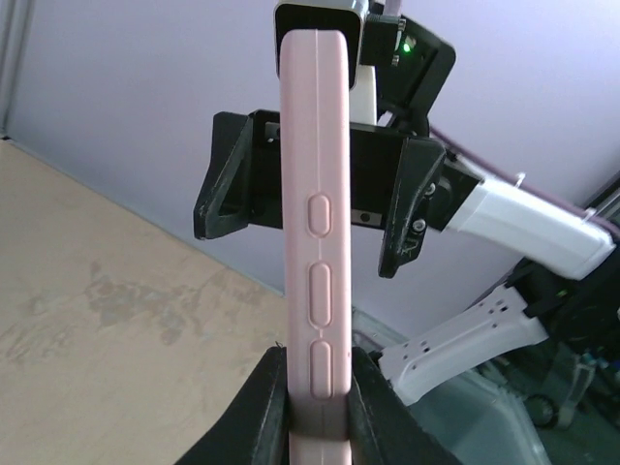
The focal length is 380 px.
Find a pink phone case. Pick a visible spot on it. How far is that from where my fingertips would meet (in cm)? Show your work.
Where the fingertips would meet: pixel (316, 367), depth ~ 9.5 cm
Pink phone case: pixel (313, 55), depth ~ 6.9 cm
Ahead = object depth - fingertip depth = 6.9 - 9.5 = -2.6 cm
Right of the fingertips ~ -0.1 cm
Down from the fingertips ~ -6.6 cm
Total distance = sqrt(ahead**2 + right**2 + down**2) = sqrt((-2.6)**2 + (-0.1)**2 + (-6.6)**2) = 7.1 cm
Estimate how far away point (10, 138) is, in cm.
71.4
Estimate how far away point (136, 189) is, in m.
0.748
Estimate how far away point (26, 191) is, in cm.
59.7
